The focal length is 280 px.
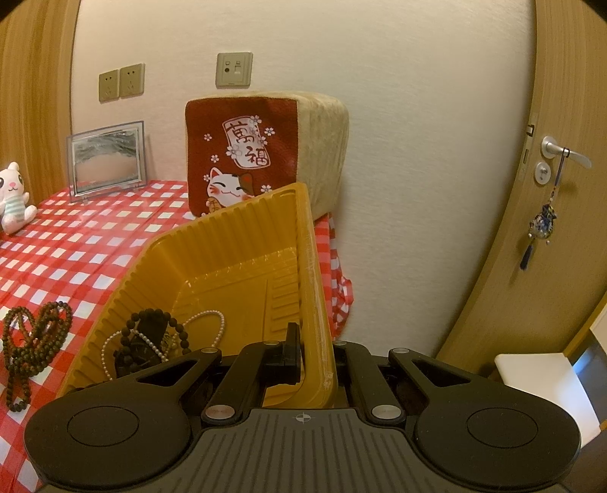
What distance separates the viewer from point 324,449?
0.150ft

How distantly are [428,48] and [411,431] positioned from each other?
0.703 metres

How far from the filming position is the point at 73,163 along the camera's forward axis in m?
0.485

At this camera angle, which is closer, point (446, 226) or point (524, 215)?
point (524, 215)

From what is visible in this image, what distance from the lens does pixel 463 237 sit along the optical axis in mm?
690

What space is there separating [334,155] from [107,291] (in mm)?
396

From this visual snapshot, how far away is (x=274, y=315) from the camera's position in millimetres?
215

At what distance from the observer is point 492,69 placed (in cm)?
44.5

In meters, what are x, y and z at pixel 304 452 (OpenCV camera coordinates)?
(0.000, 0.036, 0.045)

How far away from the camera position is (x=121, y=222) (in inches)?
18.07

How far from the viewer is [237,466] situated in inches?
1.59

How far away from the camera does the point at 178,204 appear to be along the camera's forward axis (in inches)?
21.01

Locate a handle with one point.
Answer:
(557, 149)

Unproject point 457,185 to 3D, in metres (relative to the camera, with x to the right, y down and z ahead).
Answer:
(0.388, -0.194, 0.619)

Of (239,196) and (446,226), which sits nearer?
(239,196)

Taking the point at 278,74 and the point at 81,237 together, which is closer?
the point at 81,237

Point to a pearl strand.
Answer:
[205,322]

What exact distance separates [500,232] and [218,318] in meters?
0.640

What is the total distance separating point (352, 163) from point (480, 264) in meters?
0.491
